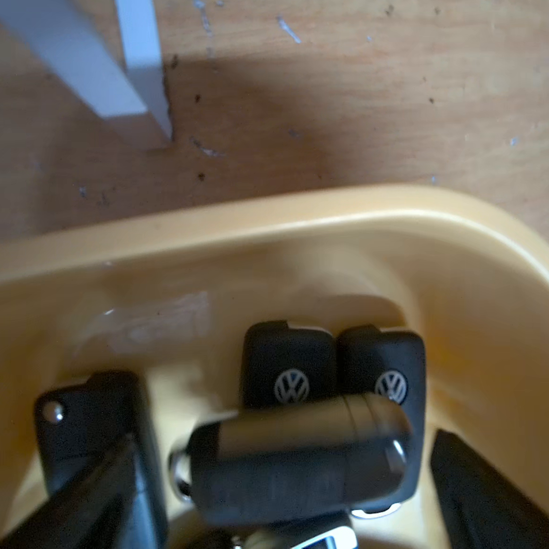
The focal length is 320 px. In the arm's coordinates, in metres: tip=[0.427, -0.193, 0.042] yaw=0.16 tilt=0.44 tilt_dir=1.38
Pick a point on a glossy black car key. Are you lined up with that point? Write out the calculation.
Glossy black car key: at (288, 356)
Where the gripper would land: (267, 401)
Error right in the image ≈ 0.004 m
Error up in the image ≈ 0.024 m
Image right, in the arm's axes = (cos(yaw), sin(yaw)) = (cos(0.16), sin(0.16)) = (0.987, 0.159)
Image up, in the arm's axes = (-sin(yaw), cos(yaw)) = (-0.159, 0.987)
Move = error right × image right + error up × image up = 0.004 × (0.987, 0.159) + 0.024 × (-0.159, 0.987) = (0.000, 0.024) m
Goal = tip + move = (0.427, -0.193) + (0.000, 0.024) = (0.427, -0.169) m
Length of the move = √(0.000² + 0.024²) = 0.024 m
Lined up (within 0.02 m)? 0.024 ≥ 0.02, so no
